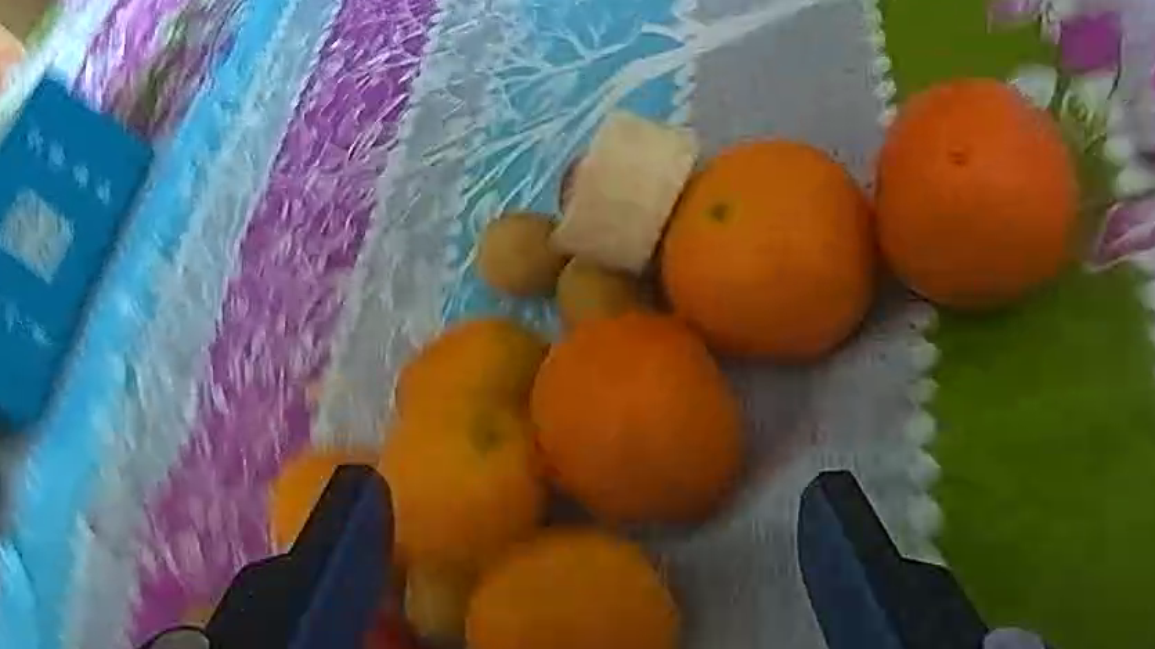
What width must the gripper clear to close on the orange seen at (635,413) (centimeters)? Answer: 4 cm
